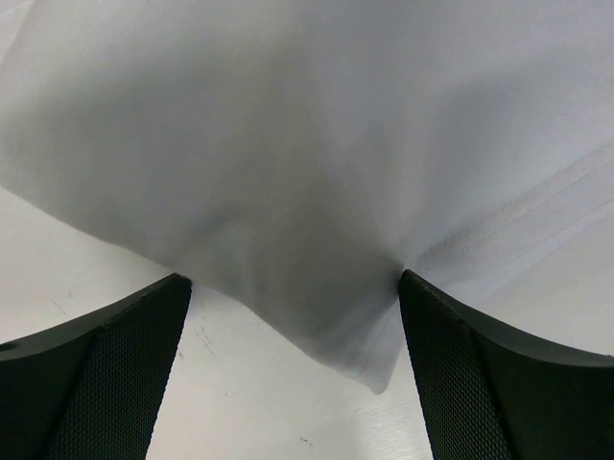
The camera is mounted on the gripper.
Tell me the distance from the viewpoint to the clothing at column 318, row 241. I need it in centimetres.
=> The camera is 14.2 cm from the clothing at column 318, row 241.
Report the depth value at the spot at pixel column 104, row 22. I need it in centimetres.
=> Approximately 10.1 cm.
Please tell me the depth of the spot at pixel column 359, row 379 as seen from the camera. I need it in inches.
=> Roughly 7.8 in from the viewpoint.
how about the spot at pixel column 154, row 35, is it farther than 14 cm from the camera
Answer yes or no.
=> No.
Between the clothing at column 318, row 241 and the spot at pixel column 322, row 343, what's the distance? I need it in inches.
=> Looks like 2.4 in.
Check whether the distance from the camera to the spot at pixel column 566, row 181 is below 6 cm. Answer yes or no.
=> No.
